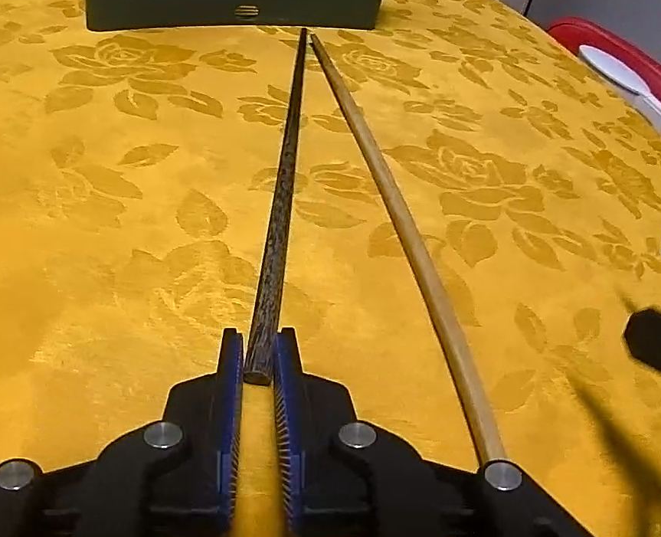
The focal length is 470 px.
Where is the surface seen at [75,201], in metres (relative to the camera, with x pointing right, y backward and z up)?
(-0.091, -0.151, 0.023)

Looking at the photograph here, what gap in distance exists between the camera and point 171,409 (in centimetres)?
8.9

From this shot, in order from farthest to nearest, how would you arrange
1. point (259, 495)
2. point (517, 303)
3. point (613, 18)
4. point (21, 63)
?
point (613, 18), point (21, 63), point (517, 303), point (259, 495)

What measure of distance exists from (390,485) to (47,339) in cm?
10.2

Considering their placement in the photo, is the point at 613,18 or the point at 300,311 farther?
the point at 613,18

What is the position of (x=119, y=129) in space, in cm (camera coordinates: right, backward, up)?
(-9.0, -18.2, 6.0)

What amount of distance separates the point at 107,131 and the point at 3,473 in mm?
158

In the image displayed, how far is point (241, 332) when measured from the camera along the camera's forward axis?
5.38 inches

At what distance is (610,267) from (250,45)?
0.238m

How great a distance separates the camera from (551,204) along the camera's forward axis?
0.226 m

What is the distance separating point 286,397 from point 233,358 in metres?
0.019

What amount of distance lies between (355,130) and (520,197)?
0.292 ft

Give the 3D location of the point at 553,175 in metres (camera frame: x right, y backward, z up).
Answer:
(0.130, -0.247, 0.050)

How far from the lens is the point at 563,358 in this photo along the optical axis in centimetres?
16.2

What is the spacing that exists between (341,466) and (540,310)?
0.418ft

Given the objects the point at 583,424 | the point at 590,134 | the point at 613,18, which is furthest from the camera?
the point at 613,18

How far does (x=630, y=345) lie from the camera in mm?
125

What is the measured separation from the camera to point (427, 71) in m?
0.293

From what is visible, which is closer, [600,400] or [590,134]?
[600,400]

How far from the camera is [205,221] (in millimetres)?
161

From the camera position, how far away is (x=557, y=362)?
0.526 ft

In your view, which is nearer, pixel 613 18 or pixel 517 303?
pixel 517 303

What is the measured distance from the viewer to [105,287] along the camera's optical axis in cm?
13.3
